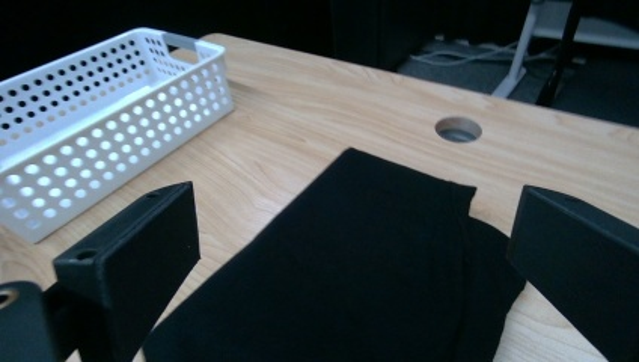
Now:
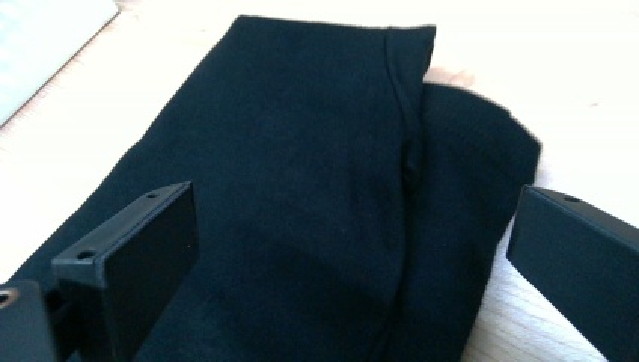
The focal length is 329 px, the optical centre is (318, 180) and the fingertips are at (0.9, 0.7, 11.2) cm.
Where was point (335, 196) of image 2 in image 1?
[419, 269]
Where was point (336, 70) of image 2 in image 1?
[418, 198]
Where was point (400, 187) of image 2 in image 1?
[461, 270]
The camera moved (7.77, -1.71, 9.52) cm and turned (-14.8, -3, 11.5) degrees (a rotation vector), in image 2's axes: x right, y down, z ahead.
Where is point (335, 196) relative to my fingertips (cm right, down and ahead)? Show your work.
Match in image 1: (419, 269)
Lens distortion: small
With the camera's turn undone = (419, 269) rotated by (14.8, 3, -11.5) degrees = (442, 160)
Disparity in x = 442 - 335 = 107 px
Pixels from centre = 442 - 318 = 124 px
Depth = (focal length · move right - pixels from centre · move ahead) / disparity = (329 · 7.77 - 124 · 9.52) / 107 = (2556.33 - 1180.48) / 107 = 1375.85 / 107 = 12.9 cm
Right of the camera = (x - centre x) · depth / focal length = (335 - 318) · 12.9 / 329 = 0.7 cm
Down from the camera = (y - centre y) · depth / focal length = (196 - 180) · 12.9 / 329 = 0.6 cm
From the fingertips = (right, down, depth) - fingertips = (0.7, 0.6, 12.9) - (0.9, 0.7, 11.2) = (-0.2, -0.1, 1.7) cm
Would closing now pinch that exact spot? no
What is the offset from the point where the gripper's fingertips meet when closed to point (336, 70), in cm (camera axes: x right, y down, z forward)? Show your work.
Match in image 1: (418, 198)
Lens distortion: small
With the camera's turn undone = (418, 198) rotated by (14.8, 3, -11.5) degrees = (433, 89)
Disparity in x = 433 - 336 = 97 px
Pixels from centre = 433 - 318 = 115 px
Depth = (focal length · move right - pixels from centre · move ahead) / disparity = (329 · 7.77 - 115 · 9.52) / 97 = (2556.33 - 1094.8) / 97 = 1461.53 / 97 = 15.1 cm
Right of the camera = (x - centre x) · depth / focal length = (336 - 318) · 15.1 / 329 = 0.8 cm
Down from the camera = (y - centre y) · depth / focal length = (70 - 180) · 15.1 / 329 = -5.0 cm
From the fingertips = (right, down, depth) - fingertips = (0.8, -5.0, 15.1) - (0.9, 0.7, 11.2) = (-0.1, -5.7, 3.9) cm
Would closing now pinch that exact spot? no
